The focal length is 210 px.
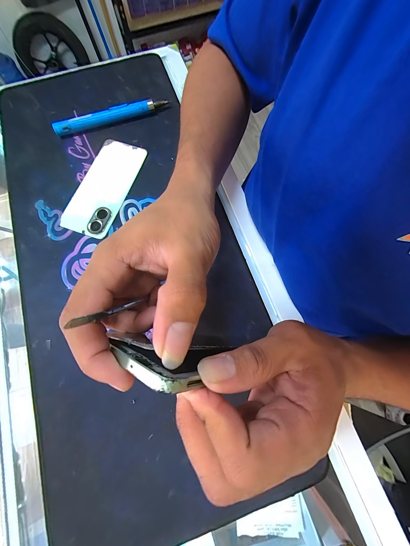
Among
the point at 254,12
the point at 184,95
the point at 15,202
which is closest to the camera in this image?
the point at 254,12

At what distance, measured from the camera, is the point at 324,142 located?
161 millimetres

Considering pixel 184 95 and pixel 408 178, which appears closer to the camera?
pixel 408 178

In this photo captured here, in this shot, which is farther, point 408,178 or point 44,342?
point 44,342

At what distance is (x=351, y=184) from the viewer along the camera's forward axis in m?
0.157

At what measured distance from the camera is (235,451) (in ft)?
0.311

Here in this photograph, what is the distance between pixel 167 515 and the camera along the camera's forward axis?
21.5 centimetres

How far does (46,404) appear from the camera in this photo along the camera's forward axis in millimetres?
245

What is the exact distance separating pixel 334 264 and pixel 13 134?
1.618 ft

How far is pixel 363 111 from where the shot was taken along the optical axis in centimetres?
13.9

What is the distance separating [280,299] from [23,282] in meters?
0.340

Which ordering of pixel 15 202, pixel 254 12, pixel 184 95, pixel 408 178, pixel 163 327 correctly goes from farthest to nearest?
pixel 15 202 → pixel 184 95 → pixel 254 12 → pixel 408 178 → pixel 163 327

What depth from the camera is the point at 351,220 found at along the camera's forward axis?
0.543ft

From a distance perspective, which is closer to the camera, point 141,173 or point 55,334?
point 55,334

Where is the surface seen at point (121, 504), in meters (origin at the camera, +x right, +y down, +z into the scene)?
(-0.087, 0.241, 0.221)

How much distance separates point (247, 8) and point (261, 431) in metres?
0.350

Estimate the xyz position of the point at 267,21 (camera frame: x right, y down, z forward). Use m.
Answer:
(0.058, -0.234, 0.198)

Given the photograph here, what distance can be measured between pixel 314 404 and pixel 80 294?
139mm

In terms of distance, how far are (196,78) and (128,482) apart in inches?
17.65

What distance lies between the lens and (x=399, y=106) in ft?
0.409

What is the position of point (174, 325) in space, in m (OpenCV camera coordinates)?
(-0.015, 0.025, 0.102)

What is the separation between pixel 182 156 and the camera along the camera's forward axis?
18.6 cm

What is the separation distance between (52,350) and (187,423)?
0.231 meters
